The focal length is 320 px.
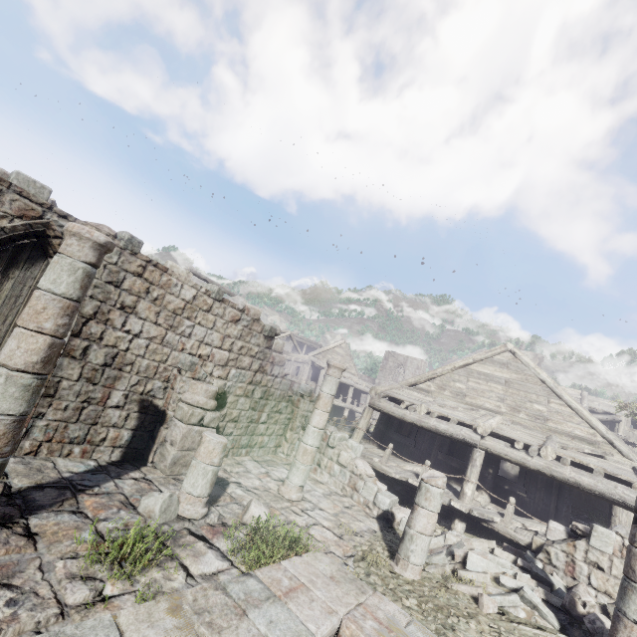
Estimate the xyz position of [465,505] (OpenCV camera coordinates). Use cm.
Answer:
(468, 596, 1016)

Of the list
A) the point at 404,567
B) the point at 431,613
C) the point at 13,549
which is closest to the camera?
the point at 13,549

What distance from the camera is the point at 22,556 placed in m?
3.78

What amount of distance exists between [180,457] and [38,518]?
3.32 metres

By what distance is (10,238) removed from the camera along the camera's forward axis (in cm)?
566

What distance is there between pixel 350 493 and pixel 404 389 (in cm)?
621

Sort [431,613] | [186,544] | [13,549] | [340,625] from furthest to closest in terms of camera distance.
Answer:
[431,613] → [186,544] → [340,625] → [13,549]

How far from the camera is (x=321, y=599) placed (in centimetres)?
463

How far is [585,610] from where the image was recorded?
624 centimetres

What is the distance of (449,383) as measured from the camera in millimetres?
14688

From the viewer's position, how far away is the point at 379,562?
661 centimetres

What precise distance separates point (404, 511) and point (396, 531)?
0.79m

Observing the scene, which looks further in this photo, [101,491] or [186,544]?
[101,491]

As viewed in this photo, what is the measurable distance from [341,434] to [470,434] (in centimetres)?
450

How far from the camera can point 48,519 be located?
4590mm

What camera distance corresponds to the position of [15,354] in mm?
3850

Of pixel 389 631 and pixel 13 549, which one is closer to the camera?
pixel 13 549

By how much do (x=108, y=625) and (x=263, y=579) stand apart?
2.19 m

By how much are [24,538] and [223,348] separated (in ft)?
18.6

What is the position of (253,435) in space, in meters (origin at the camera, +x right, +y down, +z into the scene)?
(-2.23, 3.99, 10.88)

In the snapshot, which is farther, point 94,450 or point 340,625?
point 94,450

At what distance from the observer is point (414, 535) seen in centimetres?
688

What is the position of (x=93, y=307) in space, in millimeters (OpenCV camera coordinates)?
(-4689, -238, 6625)
